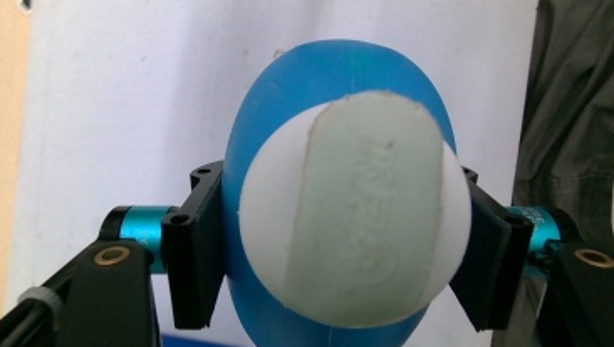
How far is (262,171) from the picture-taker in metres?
0.069

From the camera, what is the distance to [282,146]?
0.068 metres

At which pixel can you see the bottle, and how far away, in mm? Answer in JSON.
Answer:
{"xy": [336, 230], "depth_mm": 64}

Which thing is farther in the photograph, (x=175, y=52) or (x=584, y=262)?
(x=175, y=52)

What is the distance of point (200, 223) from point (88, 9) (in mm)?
396

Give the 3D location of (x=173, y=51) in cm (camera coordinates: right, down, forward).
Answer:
(-13.6, -12.4, 36.7)

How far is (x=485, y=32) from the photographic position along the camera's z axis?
14.20 inches

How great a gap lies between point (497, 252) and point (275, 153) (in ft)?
0.175

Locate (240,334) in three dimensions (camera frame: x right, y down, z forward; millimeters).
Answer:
(-68, 165, 368)

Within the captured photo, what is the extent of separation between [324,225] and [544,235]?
55mm

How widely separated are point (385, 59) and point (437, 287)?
0.053 meters

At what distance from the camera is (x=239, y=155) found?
0.087 meters

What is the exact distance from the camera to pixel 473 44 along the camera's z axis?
36.1cm

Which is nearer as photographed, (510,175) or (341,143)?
(341,143)

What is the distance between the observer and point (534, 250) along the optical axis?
83mm

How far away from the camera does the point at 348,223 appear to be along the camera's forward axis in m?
0.064

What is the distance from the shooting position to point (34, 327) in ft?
0.201
